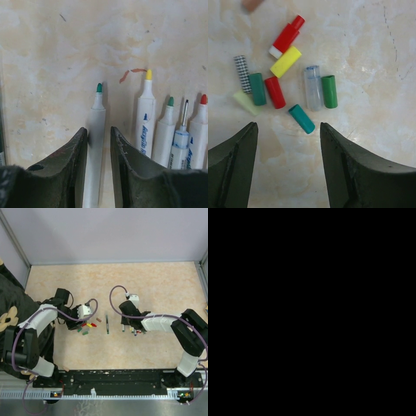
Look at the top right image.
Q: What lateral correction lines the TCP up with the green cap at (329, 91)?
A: 3.8 cm to the right.
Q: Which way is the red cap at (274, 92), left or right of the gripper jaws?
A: Left.
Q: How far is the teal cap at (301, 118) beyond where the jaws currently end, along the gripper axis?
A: 2.6 cm.
